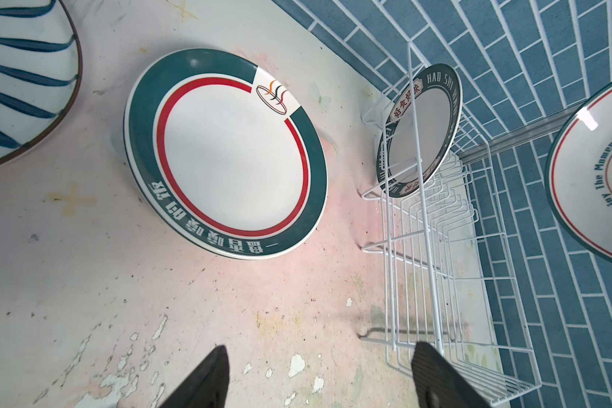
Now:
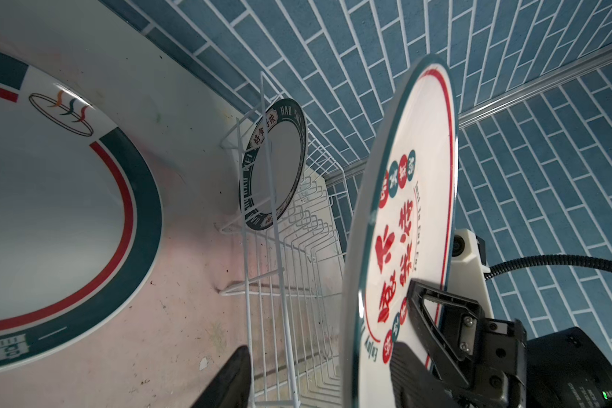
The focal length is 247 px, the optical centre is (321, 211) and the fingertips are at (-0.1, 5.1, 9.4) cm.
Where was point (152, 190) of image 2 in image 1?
[321, 155]
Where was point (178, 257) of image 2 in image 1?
[332, 213]
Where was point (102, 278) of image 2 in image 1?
[292, 216]
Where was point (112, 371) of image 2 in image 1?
[295, 284]
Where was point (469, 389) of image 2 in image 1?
out of view
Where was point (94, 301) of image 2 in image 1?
[290, 231]
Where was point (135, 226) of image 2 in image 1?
[310, 182]
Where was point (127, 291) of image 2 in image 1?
[307, 229]
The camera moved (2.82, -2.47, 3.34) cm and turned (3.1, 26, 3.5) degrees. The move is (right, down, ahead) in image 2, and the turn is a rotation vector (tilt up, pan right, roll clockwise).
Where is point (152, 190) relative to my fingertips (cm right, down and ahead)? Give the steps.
Match in image 1: (321, 155)
Lens distortion: small
With the camera's turn undone = (321, 155) rotated by (-3.1, -26, -3.5) degrees = (198, 167)
Shift in x = 198 − 152 = 46 px
Pixels from centre = 198 − 321 = -123 px
Depth = (focal length × move right − pixels from centre × move ahead) ÷ shift = (247 × 2.82 − (-123) × 3.34) ÷ 46 = (696.54 − (-410.82)) ÷ 46 = 1107.36 ÷ 46 = 24.1 cm
Right of the camera ≈ -16.4 cm
Down from the camera ≈ -1.9 cm
Offset = (right, down, depth) − fingertips = (-16.4, -1.9, 24.1) − (-0.1, 5.1, 9.4) = (-16.3, -7.0, 14.7) cm
If I closed now, would that point be between the fingertips? no
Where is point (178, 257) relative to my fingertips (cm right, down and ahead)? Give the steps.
Match in image 1: (332, 213)
Lens distortion: small
With the camera's turn undone = (332, 213) rotated by (-3.1, -26, -3.5) degrees = (214, 230)
Shift in x = 214 − 178 = 36 px
Pixels from centre = 214 − 321 = -107 px
Depth = (focal length × move right − pixels from centre × move ahead) ÷ shift = (247 × 2.82 − (-107) × 3.34) ÷ 36 = (696.54 − (-357.38)) ÷ 36 = 1053.92 ÷ 36 = 29.3 cm
Right of the camera ≈ -16.9 cm
Down from the camera ≈ 5.0 cm
Offset = (right, down, depth) − fingertips = (-16.9, 5.0, 29.3) − (-0.1, 5.1, 9.4) = (-16.8, -0.1, 19.9) cm
If I closed now, would that point be between the fingertips? no
